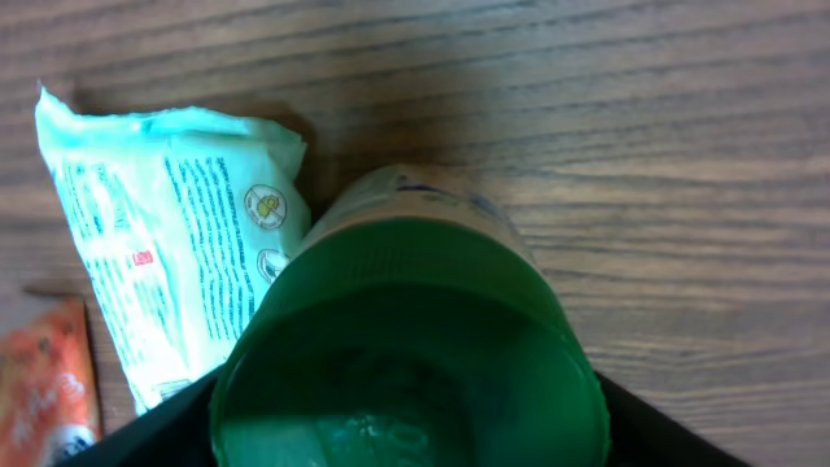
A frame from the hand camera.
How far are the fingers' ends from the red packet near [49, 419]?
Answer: About 6in straight-line.
